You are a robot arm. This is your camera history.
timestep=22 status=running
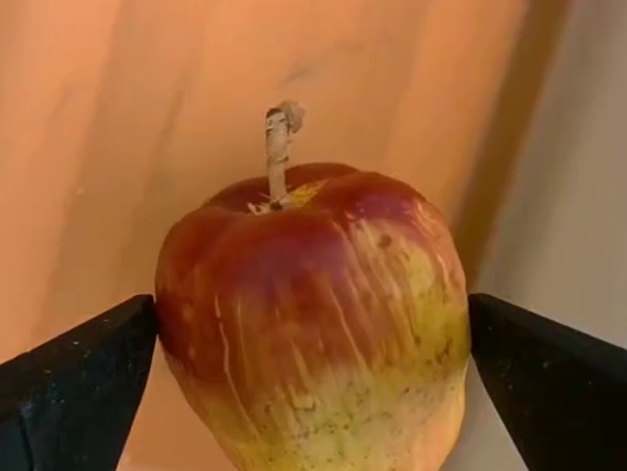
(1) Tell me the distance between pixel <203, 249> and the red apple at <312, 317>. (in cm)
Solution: 2.6 cm.
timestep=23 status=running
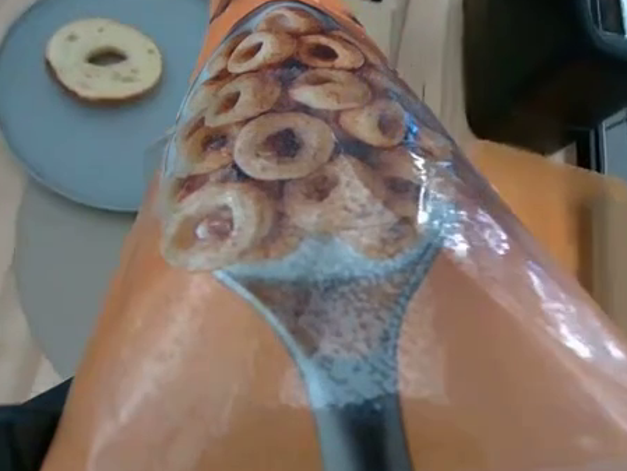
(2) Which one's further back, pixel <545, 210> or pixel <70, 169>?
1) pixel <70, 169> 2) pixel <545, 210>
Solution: 2)
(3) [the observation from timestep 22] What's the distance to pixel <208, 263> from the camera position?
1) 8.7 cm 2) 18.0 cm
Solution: 1)
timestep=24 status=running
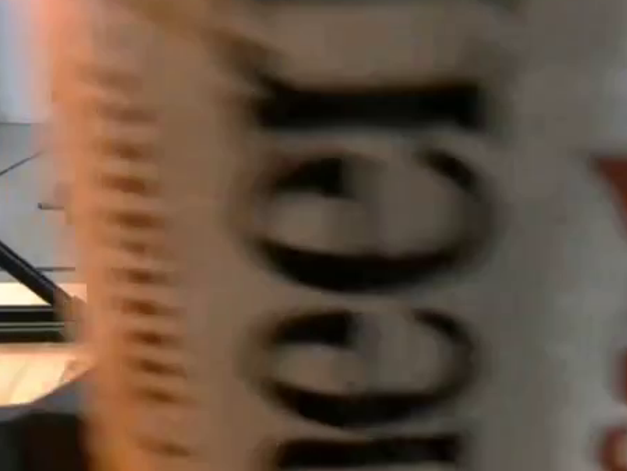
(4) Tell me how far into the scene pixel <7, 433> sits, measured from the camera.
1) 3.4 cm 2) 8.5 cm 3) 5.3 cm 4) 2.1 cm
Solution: 1)
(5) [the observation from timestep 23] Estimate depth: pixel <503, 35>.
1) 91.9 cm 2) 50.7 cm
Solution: 2)
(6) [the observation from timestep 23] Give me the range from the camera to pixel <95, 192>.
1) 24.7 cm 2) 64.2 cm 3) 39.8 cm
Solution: 3)
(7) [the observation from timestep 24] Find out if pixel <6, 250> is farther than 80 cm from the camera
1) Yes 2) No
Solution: 2)
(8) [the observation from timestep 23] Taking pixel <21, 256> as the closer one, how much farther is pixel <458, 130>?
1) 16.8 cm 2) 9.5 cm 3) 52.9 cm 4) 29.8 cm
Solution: 1)
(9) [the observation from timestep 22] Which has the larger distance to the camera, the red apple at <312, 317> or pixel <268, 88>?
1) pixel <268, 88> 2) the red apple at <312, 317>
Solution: 1)
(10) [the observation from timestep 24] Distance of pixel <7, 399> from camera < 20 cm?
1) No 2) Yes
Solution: 1)
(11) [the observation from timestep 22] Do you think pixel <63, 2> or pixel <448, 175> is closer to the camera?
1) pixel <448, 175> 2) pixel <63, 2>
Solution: 2)
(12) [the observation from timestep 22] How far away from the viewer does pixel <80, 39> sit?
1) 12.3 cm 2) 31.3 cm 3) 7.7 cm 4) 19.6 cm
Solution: 1)
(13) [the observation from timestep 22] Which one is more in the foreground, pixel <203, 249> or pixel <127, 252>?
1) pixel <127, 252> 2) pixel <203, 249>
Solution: 2)
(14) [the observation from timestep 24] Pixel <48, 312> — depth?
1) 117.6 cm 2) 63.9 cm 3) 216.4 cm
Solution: 2)
